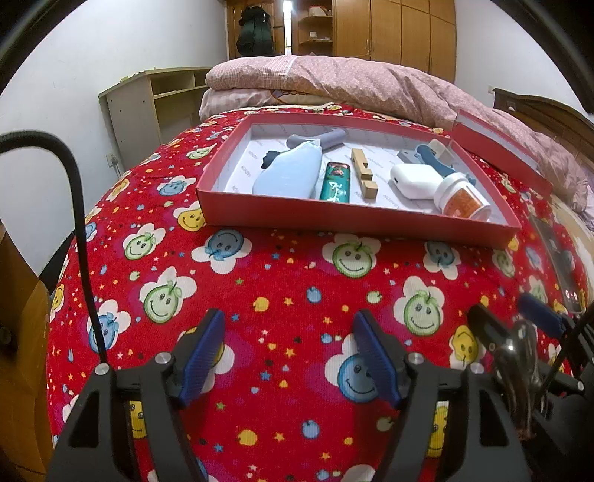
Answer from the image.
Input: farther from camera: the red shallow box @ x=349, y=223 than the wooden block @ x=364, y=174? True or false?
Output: false
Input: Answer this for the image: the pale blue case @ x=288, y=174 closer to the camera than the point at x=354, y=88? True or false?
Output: true
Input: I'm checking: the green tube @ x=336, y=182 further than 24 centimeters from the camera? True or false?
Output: false
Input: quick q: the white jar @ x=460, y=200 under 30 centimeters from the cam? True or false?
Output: true
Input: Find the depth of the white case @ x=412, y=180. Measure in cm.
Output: 17.1 centimeters
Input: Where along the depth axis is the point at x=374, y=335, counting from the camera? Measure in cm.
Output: 8.8 centimeters
